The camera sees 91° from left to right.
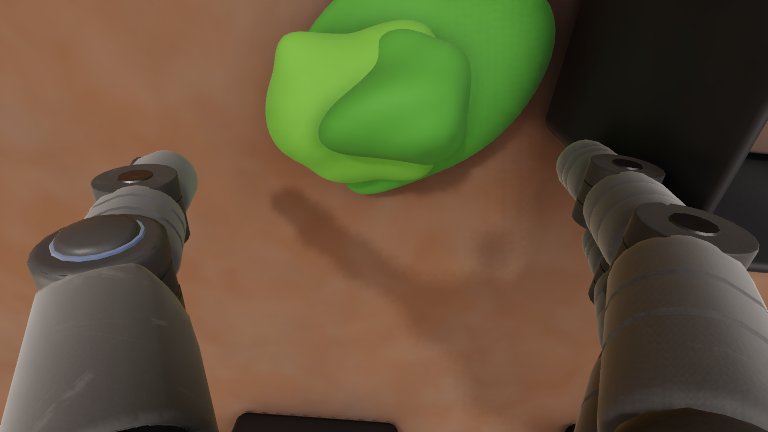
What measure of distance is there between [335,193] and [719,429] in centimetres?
22.0

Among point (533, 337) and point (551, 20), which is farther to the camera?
point (533, 337)

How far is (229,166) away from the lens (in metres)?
0.239

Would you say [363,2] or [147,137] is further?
[147,137]

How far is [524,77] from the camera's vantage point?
163 millimetres

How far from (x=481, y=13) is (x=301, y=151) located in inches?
3.64

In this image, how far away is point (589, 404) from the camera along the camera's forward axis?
86 mm

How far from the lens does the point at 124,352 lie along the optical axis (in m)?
0.061

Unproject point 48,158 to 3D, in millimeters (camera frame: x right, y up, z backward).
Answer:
(-209, 36, -237)

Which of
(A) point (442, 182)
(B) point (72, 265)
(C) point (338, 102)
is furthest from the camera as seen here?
(A) point (442, 182)

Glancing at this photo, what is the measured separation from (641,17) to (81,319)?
0.621 ft

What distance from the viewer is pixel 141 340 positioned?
0.212 feet

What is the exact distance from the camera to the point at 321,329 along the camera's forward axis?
306mm

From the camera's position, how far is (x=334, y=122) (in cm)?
13.4

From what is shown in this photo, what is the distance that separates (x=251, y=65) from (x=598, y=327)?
0.204 metres

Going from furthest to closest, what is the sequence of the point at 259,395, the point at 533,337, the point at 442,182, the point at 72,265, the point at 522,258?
the point at 259,395 → the point at 533,337 → the point at 522,258 → the point at 442,182 → the point at 72,265

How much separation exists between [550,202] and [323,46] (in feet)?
0.569

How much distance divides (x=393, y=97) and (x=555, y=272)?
0.209 metres

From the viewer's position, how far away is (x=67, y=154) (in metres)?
0.236

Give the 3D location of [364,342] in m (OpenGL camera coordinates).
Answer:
(-0.016, -0.104, -0.312)

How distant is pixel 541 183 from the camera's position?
0.242 meters

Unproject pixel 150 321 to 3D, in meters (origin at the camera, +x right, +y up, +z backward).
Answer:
(-0.043, -0.019, -0.070)

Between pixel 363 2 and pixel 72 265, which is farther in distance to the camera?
pixel 363 2
